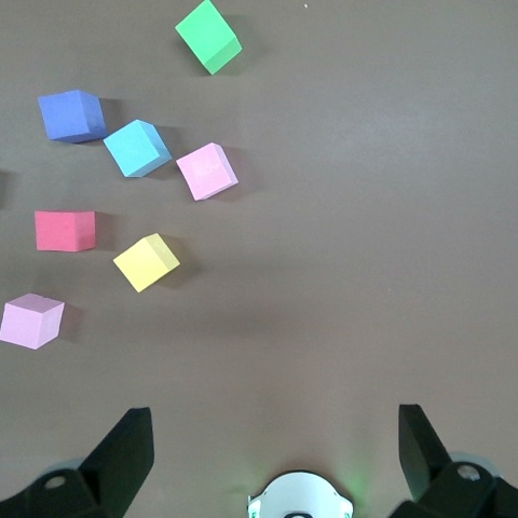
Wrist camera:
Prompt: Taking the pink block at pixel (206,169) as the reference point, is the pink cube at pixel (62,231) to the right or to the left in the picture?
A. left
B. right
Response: A

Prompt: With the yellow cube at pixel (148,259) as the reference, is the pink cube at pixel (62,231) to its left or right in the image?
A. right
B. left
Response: B

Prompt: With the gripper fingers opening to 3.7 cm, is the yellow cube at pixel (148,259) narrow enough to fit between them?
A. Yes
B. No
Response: B

